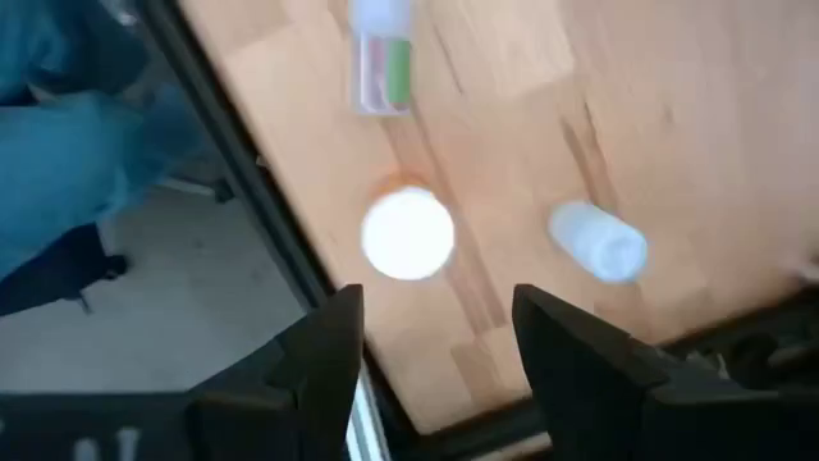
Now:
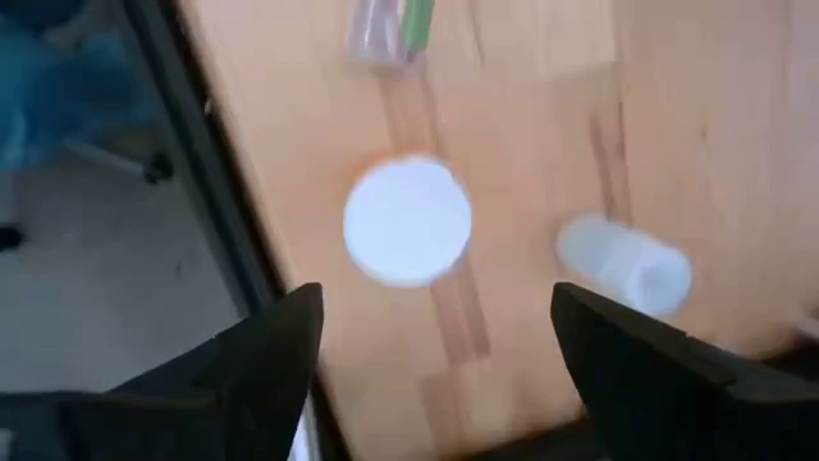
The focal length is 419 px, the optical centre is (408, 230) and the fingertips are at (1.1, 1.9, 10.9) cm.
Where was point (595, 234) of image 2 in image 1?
[574, 219]
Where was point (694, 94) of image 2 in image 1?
[653, 85]
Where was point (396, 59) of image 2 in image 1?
[389, 109]
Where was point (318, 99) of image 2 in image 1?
[336, 143]
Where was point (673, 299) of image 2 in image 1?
[634, 266]
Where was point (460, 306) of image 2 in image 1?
[474, 286]
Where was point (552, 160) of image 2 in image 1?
[534, 161]
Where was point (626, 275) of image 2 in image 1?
[592, 252]
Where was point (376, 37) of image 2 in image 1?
[372, 97]
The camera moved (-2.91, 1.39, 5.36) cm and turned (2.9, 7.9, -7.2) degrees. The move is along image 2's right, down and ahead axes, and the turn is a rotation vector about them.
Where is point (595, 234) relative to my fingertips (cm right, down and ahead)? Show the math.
Match in image 1: (574, 219)
Lens distortion: small
Corrected for the turn = (574, 219) rotated by (-2.9, -7.9, 7.2) degrees = (509, 257)
Disparity in x = 509 − 595 = -86 px
Pixels from centre = 509 − 408 = 101 px
Depth = (focal length × move right − pixels from centre × move ahead) / disparity = (419 × (-2.91) − 101 × 5.36) / (-86) = (-1219.29 − 541.36) / (-86) = -1760.65 / (-86) = 20.5 cm
Right of the camera = (x − centre x) × depth / focal length = (595 − 408) × 20.5 / 419 = 9.1 cm
Down from the camera = (y − centre y) × depth / focal length = (234 − 230) × 20.5 / 419 = 0.2 cm
Offset = (right, down, depth) − fingertips = (9.1, 0.2, 20.5) − (1.1, 1.9, 10.9) = (8.0, -1.7, 9.6) cm
Would the fingertips close on that exact spot? no
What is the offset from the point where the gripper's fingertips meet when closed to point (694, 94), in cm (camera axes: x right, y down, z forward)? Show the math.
Match in image 1: (653, 85)
Lens distortion: small
Corrected for the turn = (653, 85) rotated by (-2.9, -7.9, 7.2) degrees = (591, 143)
Disparity in x = 591 − 694 = -103 px
Pixels from centre = 591 − 408 = 183 px
Depth = (focal length × move right − pixels from centre × move ahead) / disparity = (419 × (-2.91) − 183 × 5.36) / (-103) = (-1219.29 − 980.88) / (-103) = -2200.17 / (-103) = 21.4 cm
Right of the camera ≈ 14.8 cm
Down from the camera ≈ -7.1 cm
Offset = (right, down, depth) − fingertips = (14.8, -7.1, 21.4) − (1.1, 1.9, 10.9) = (13.7, -9.0, 10.5) cm
Would the fingertips close on that exact spot? no
